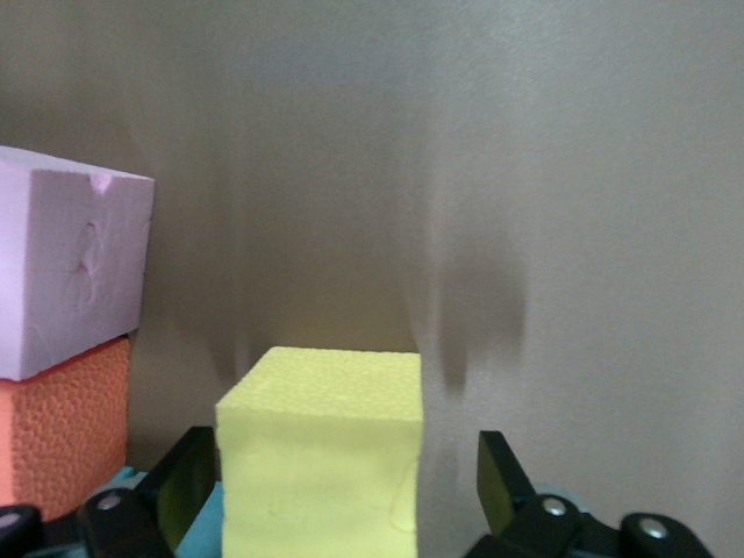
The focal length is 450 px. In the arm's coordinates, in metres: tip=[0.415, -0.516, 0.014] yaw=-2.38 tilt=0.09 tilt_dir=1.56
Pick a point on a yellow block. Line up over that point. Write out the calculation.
Yellow block: pixel (319, 429)
Going straight down, the gripper lands at: (347, 454)
Offset right in the image ~ -0.003 m
Offset up in the image ~ 0.029 m
Image right, in the arm's axes = (cos(yaw), sin(yaw)) = (cos(-2.38), sin(-2.38)) = (-0.724, -0.690)
Image up, in the arm's axes = (-sin(yaw), cos(yaw)) = (0.690, -0.724)
Move = offset right * image right + offset up * image up = -0.003 * (-0.724, -0.690) + 0.029 * (0.690, -0.724) = (0.022, -0.019) m
Target = tip + move = (0.415, -0.516) + (0.022, -0.019) = (0.437, -0.535) m
Distance to move = sqrt(0.022**2 + (-0.019)**2) = 0.029 m
Already lined up (within 0.02 m)? 0.029 >= 0.02, so no
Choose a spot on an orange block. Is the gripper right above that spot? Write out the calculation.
Orange block: pixel (63, 417)
Going straight down, the gripper lands at: (347, 454)
Offset right in the image ~ -0.097 m
Offset up in the image ~ 0.019 m
Image right, in the arm's axes = (cos(yaw), sin(yaw)) = (cos(-2.38), sin(-2.38)) = (-0.724, -0.690)
Image up, in the arm's axes = (-sin(yaw), cos(yaw)) = (0.690, -0.724)
Move = offset right * image right + offset up * image up = -0.097 * (-0.724, -0.690) + 0.019 * (0.690, -0.724) = (0.083, 0.053) m
Target = tip + move = (0.415, -0.516) + (0.083, 0.053) = (0.498, -0.463) m
Distance to move = sqrt(0.083**2 + 0.053**2) = 0.098 m
Lined up (within 0.02 m)? 0.098 >= 0.02, so no
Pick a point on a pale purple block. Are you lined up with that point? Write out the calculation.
Pale purple block: pixel (73, 217)
Going straight down, the gripper lands at: (347, 454)
Offset right in the image ~ -0.080 m
Offset up in the image ~ 0.087 m
Image right, in the arm's axes = (cos(yaw), sin(yaw)) = (cos(-2.38), sin(-2.38)) = (-0.724, -0.690)
Image up, in the arm's axes = (-sin(yaw), cos(yaw)) = (0.690, -0.724)
Move = offset right * image right + offset up * image up = -0.080 * (-0.724, -0.690) + 0.087 * (0.690, -0.724) = (0.118, -0.008) m
Target = tip + move = (0.415, -0.516) + (0.118, -0.008) = (0.533, -0.524) m
Distance to move = sqrt(0.118**2 + (-0.008)**2) = 0.118 m
Lined up (within 0.02 m)? 0.118 >= 0.02, so no
